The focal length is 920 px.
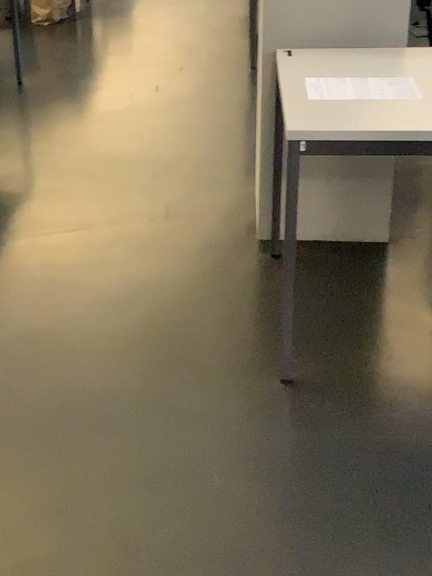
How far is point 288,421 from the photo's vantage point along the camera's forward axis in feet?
7.99

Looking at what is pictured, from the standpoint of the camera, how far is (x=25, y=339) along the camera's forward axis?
9.12 ft

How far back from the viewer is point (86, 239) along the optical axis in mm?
3368

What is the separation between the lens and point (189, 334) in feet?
9.21

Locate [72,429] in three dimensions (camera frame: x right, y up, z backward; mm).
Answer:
(-369, -364, -2395)

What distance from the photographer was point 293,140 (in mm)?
2283

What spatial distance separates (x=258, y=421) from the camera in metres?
2.43

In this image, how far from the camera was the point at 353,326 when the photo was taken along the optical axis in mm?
2862

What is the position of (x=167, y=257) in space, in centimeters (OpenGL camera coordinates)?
(-17, 11, -325)

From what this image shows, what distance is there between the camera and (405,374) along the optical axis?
264cm

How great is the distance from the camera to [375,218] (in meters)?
3.45

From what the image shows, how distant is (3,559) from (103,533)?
22cm

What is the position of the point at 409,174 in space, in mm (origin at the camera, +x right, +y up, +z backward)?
(793, 465, -3824)
